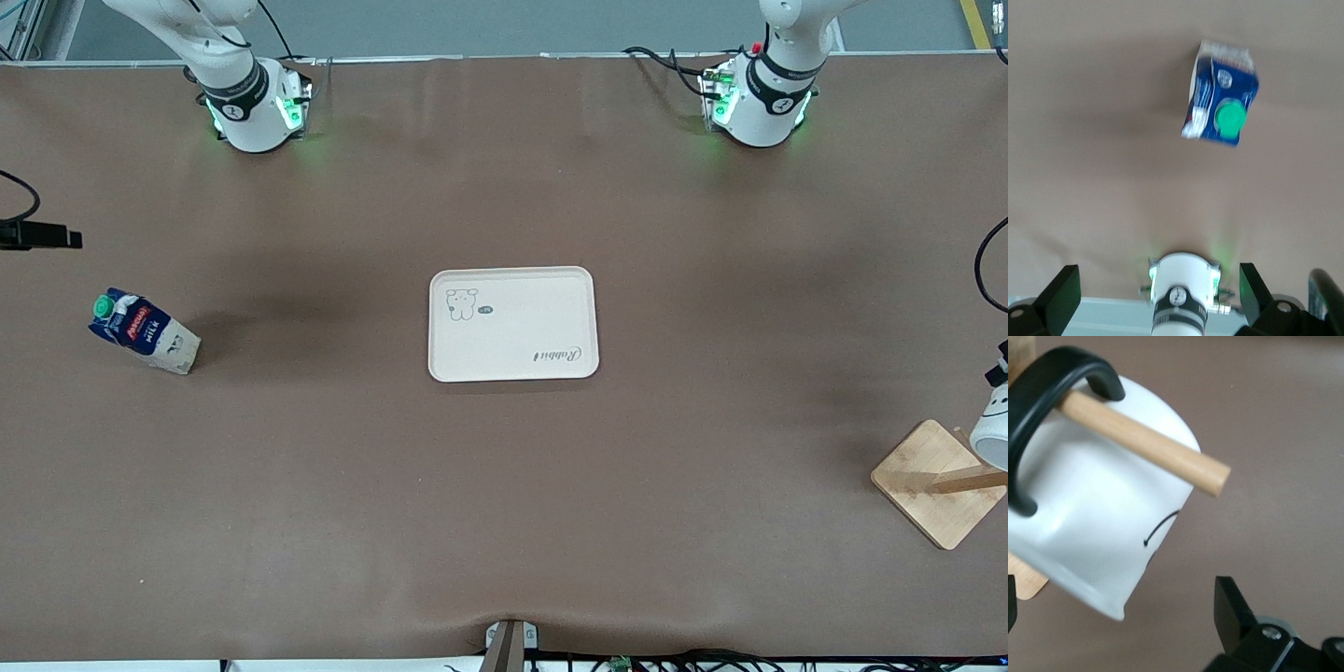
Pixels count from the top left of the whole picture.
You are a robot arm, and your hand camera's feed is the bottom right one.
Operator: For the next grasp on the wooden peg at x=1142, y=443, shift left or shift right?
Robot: Right.
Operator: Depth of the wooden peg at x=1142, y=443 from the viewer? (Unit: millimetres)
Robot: 101 mm.
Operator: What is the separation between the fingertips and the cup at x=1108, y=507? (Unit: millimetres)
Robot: 58 mm.
